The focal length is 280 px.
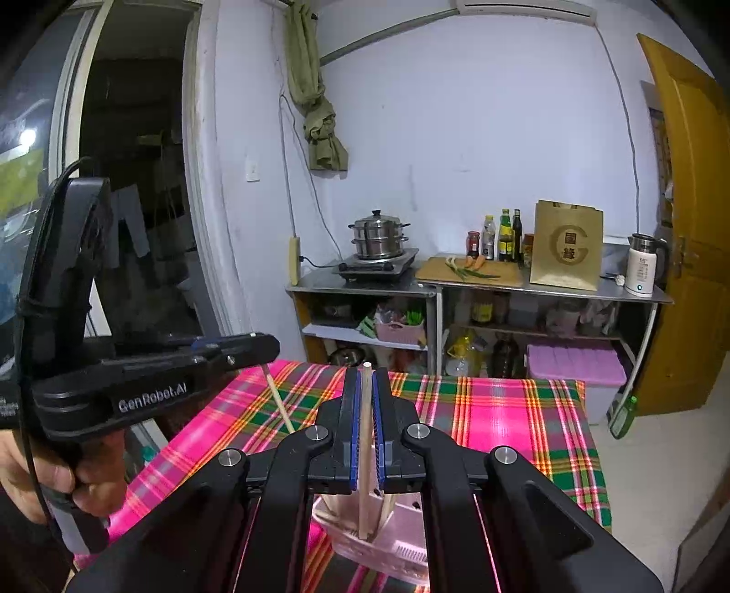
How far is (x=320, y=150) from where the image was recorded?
1.412 metres

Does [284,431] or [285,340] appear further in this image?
[285,340]

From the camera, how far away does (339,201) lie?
1619 mm

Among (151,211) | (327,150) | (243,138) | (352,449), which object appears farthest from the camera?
(151,211)

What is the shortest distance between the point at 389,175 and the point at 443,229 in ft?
1.390

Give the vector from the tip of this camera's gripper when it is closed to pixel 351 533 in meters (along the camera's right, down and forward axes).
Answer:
(-0.013, 0.177, 0.071)

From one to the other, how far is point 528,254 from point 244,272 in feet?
4.369

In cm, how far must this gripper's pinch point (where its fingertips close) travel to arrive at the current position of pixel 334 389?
48.1

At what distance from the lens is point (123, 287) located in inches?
83.13

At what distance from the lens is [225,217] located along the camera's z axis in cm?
103.6

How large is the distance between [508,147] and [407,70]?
2.277ft

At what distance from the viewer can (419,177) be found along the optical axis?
4.499 ft

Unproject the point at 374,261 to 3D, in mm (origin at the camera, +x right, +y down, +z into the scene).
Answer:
(50, -202, 1252)

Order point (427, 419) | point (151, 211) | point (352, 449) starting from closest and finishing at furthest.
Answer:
point (352, 449) < point (427, 419) < point (151, 211)

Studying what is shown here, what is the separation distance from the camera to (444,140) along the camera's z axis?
1.236 m

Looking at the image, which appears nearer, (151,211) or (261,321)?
(261,321)

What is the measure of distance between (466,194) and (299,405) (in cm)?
127.5

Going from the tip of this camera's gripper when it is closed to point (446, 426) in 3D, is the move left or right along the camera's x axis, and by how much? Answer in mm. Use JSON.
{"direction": "right", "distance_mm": 146}

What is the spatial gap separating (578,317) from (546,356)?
0.288 m

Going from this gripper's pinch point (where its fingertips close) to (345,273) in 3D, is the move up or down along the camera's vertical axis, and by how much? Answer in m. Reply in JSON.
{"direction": "up", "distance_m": 0.183}

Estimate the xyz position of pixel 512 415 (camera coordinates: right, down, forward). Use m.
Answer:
(0.272, 0.200, 0.434)

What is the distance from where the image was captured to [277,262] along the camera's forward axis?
4.276 ft

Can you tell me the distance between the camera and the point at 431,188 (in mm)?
1368

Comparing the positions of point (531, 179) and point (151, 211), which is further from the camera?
point (151, 211)

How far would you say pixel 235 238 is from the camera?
1.087 m

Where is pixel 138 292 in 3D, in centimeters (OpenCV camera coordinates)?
(-239.8, -15.0, 228.6)

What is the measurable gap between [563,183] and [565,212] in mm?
496
